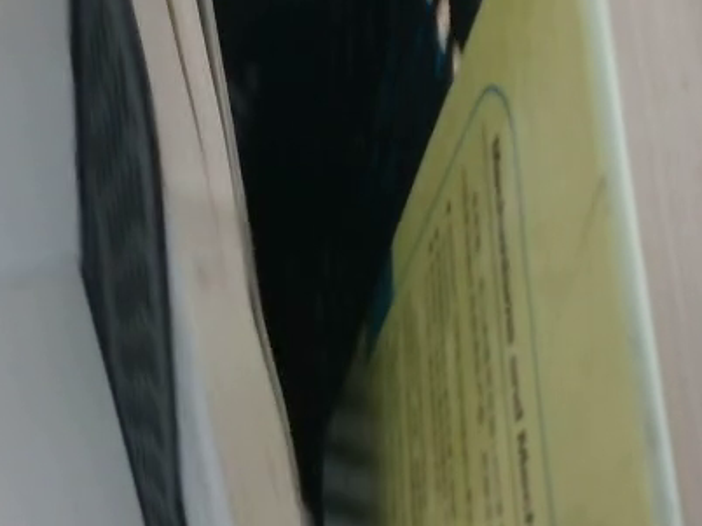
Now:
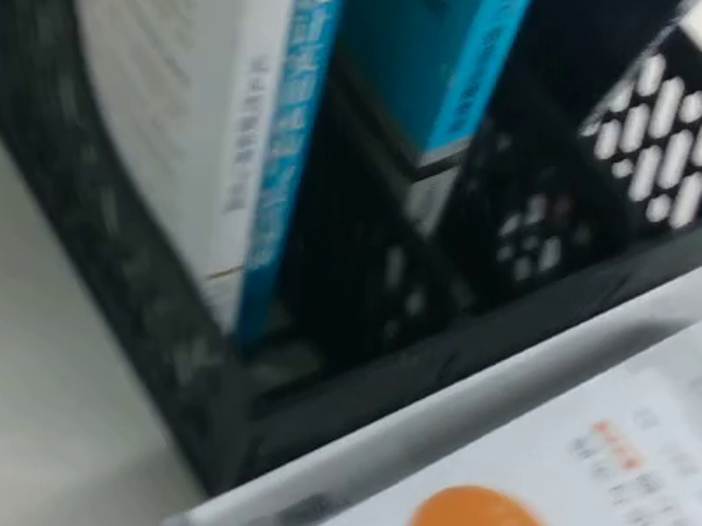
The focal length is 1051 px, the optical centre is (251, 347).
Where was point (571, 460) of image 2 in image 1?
out of view
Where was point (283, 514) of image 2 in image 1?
out of view
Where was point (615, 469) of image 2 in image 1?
out of view
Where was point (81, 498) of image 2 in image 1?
out of view
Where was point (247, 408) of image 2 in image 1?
out of view
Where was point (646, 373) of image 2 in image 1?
out of view
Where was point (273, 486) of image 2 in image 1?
out of view
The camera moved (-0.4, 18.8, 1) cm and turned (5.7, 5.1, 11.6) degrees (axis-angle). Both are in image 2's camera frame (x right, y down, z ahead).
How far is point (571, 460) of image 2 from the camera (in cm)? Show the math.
Match in image 1: out of view, so can't triangulate
Estimated depth ≈ 36.4 cm
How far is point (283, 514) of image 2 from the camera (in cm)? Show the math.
Match in image 1: out of view, so can't triangulate
Estimated depth ≈ 37.0 cm
